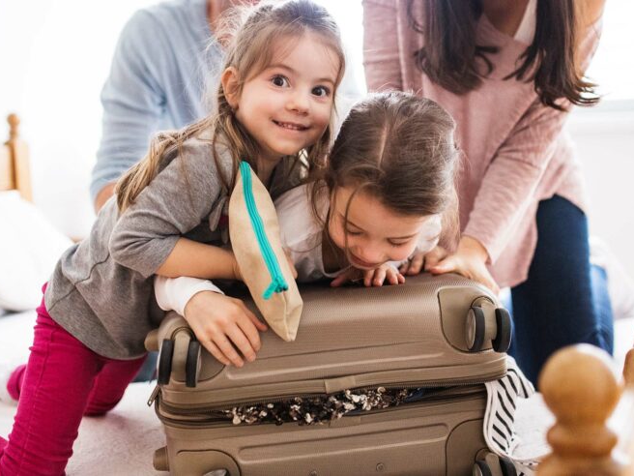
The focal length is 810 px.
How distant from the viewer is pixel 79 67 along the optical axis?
131 inches

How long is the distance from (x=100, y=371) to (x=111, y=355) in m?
0.09

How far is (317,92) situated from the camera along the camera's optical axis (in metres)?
1.17

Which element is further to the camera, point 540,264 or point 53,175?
point 53,175

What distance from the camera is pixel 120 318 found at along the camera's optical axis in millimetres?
1191

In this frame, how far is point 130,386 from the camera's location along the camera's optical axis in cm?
168

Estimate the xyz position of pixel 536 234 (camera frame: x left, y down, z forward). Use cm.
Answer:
(-44, -1, 163)

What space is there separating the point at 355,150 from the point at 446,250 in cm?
35

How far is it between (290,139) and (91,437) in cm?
62

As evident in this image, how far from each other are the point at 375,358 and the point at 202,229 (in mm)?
339

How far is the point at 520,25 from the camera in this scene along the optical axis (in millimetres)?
1463

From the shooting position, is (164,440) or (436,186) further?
(164,440)

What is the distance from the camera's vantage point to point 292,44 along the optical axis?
1.13m

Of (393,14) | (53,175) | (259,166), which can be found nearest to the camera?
(259,166)

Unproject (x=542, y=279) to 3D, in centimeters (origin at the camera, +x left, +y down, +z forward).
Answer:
(-46, 8, 163)

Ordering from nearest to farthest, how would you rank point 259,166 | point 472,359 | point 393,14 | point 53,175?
point 472,359 → point 259,166 → point 393,14 → point 53,175

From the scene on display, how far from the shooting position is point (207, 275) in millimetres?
1065

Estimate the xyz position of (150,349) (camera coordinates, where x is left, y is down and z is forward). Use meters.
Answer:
(0.22, 0.15, 1.08)

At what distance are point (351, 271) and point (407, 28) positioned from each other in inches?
21.5

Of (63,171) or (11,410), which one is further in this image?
(63,171)

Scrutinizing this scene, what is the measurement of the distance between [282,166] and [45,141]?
7.07 feet

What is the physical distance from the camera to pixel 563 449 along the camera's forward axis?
0.59 m

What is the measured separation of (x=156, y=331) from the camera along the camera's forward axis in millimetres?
1078
